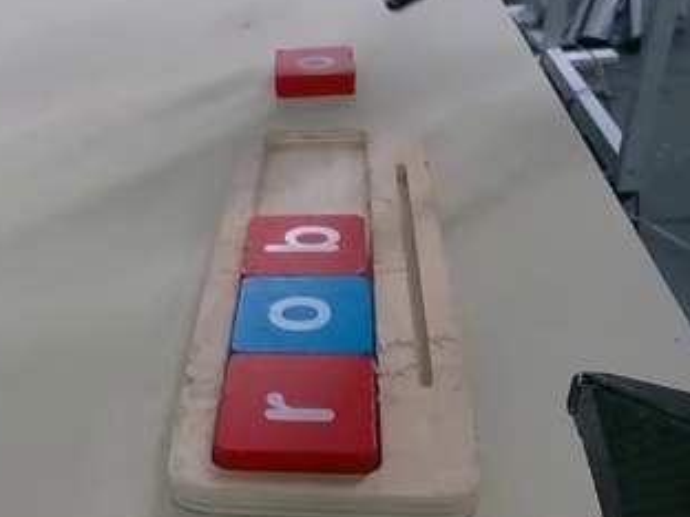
<question>Range to the surface at <343, 235>? Round it.</question>
<answer>23 centimetres</answer>
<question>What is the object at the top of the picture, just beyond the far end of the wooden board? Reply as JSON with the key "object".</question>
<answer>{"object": "red letter block"}</answer>
<question>Please tell me whether the surface at <598, 191> or the surface at <438, 480> is farther from the camera.</question>
<answer>the surface at <598, 191></answer>
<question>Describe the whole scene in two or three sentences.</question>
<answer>A wooden board sits on a pale tabletop, with a row of red and blue letter tiles set into its recess and an empty space left at the far end. Another tile lies on the table beyond the board. A dark gripper part shows at the lower right, and some metal framing is visible past the table's edge.</answer>
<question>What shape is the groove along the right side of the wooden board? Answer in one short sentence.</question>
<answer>It is a long, narrow, straight slot.</answer>
<question>Between the tray at pixel <447, 473> and the surface at <549, 213>, which is at greater depth?</question>
<answer>the surface at <549, 213></answer>
